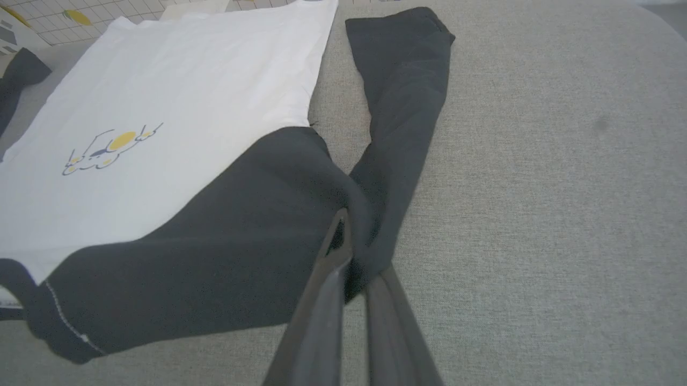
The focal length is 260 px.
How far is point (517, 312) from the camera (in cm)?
15.5
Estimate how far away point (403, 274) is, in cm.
16.9
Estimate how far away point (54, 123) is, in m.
0.280
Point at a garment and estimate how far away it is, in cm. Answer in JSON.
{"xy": [208, 277], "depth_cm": 17.6}
